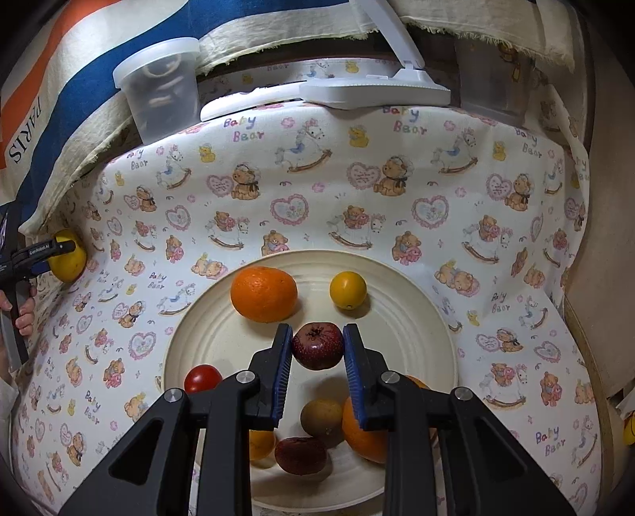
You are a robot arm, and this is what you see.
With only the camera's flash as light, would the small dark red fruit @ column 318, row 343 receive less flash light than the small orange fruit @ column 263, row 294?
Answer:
no
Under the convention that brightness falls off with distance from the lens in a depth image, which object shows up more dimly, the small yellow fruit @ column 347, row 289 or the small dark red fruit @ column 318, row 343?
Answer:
the small yellow fruit
